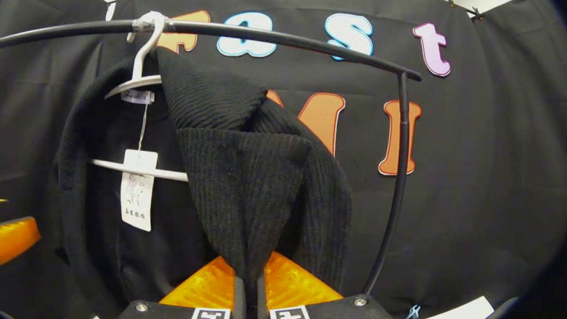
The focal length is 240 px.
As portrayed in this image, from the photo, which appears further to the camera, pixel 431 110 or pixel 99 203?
pixel 431 110

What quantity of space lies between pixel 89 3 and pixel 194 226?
149.4cm

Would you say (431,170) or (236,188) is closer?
(236,188)

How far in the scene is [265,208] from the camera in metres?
0.13

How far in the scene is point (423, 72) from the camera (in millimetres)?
834

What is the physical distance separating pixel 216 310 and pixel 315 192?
10.3cm

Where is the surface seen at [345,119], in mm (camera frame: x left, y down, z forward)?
(-241, -168, 850)

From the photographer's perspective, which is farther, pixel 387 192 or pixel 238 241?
pixel 387 192

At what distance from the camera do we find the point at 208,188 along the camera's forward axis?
0.13m

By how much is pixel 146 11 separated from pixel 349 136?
1.29 metres

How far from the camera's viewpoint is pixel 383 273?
893 millimetres

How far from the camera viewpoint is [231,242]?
117 millimetres

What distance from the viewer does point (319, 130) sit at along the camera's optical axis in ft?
2.80

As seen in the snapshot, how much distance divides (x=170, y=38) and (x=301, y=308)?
118.9 cm

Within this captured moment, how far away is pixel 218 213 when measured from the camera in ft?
0.40

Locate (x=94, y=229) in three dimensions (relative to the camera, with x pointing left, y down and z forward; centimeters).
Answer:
(23.4, 11.3, 20.7)

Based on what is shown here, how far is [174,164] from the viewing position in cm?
20.8

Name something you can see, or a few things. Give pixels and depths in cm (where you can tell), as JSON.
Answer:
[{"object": "white hanger", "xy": [141, 82]}, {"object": "black ribbed knit garment", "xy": [242, 191], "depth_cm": 12.9}]
